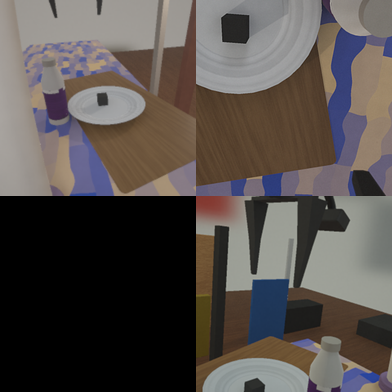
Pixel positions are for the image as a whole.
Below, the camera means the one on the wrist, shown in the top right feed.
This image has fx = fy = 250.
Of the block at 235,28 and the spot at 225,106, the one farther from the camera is the spot at 225,106.
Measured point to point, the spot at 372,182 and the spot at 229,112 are 299mm apart.
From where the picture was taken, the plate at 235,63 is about 336mm away.
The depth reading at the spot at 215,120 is 386mm.
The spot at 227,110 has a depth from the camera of 378mm.
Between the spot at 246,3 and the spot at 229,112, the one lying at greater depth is the spot at 229,112.
